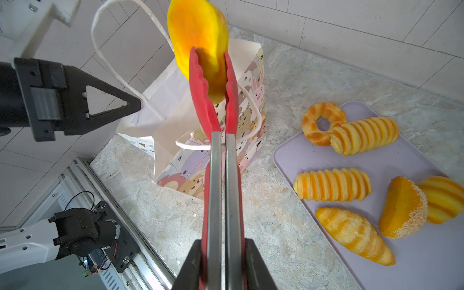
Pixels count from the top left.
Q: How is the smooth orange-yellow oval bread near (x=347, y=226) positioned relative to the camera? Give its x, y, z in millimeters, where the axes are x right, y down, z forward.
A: 239, 124, 313
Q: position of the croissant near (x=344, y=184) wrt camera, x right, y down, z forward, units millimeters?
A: 249, 54, 336
